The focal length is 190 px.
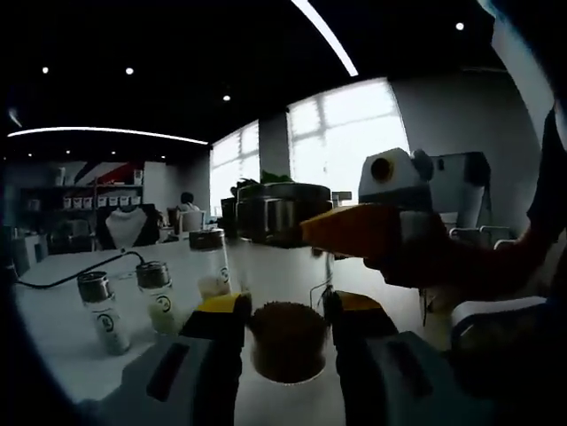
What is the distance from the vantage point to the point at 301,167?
2.720 m

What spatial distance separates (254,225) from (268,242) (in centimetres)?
1.1

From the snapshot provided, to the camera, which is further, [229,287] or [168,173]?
[168,173]

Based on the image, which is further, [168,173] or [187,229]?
[168,173]

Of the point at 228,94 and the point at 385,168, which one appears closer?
the point at 385,168

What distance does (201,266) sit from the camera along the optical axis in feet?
0.735

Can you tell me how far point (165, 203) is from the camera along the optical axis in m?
4.154

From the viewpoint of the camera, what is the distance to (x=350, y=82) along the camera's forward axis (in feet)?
6.919

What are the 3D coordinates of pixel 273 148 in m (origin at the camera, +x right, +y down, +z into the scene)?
(-0.275, -1.052, 2.931)

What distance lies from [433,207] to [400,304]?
1.796 m

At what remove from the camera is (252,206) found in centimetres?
9.0

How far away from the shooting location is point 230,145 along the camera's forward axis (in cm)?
366.2

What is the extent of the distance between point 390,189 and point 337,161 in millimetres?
2403

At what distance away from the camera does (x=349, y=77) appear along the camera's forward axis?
2.101 m

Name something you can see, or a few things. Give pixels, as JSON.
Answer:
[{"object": "black cable", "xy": [65, 280]}]

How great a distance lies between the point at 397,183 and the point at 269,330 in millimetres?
158

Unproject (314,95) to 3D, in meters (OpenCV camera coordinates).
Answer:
(0.370, -1.812, 2.460)

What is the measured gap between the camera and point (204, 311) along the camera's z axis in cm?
8.7
